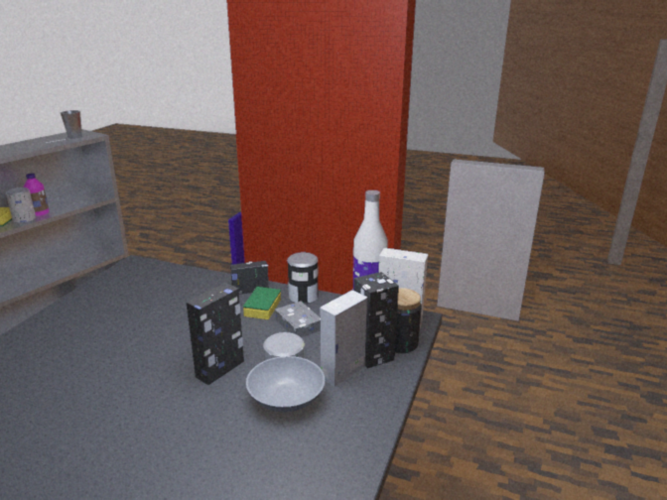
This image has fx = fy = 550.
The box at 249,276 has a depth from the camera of 4.6 feet.
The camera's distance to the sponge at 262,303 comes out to 4.3 feet.
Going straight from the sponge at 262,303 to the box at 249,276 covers 0.4 feet.
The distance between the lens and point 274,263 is 9.1 feet.
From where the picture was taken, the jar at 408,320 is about 3.7 feet away.
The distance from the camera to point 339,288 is 8.9 feet.
